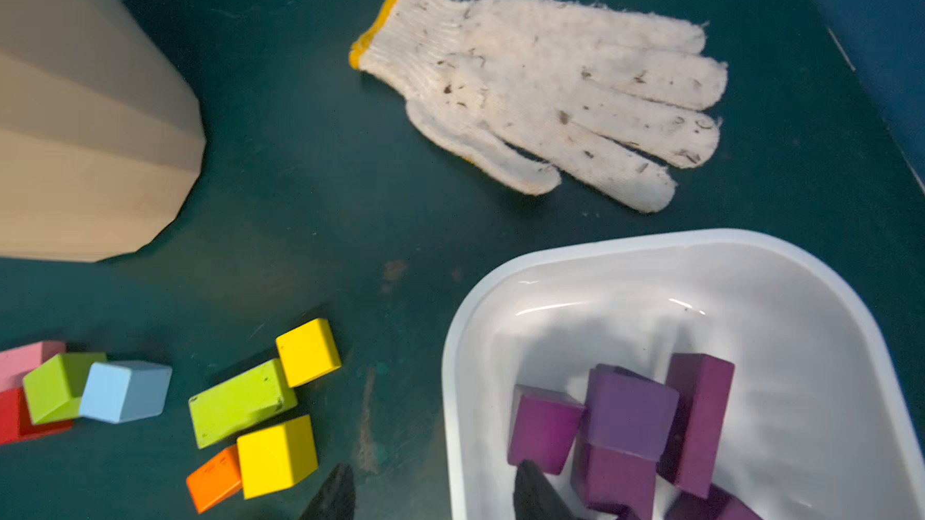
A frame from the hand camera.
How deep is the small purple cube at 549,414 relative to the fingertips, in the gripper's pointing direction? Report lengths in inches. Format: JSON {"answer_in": 2.4}
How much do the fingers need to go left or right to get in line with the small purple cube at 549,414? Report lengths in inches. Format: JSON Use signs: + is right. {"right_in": 2.2}
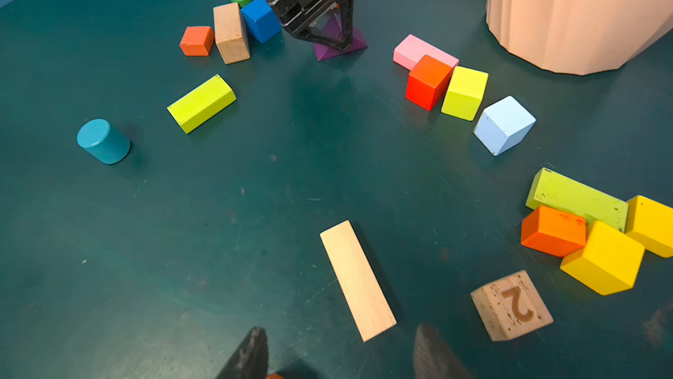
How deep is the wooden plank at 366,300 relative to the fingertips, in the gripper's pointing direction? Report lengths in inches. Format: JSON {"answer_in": 3.6}
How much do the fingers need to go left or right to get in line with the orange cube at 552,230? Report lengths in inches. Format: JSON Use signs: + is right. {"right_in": 5.9}
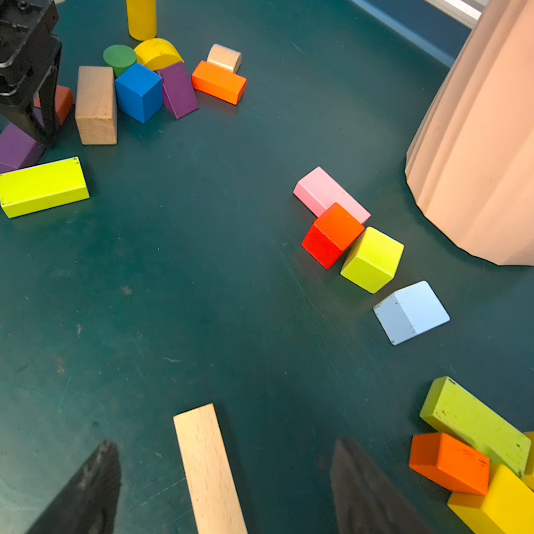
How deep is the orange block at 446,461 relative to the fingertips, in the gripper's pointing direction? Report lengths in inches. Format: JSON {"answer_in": 2.8}
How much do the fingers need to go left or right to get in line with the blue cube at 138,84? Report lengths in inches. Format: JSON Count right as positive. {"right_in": -2.9}
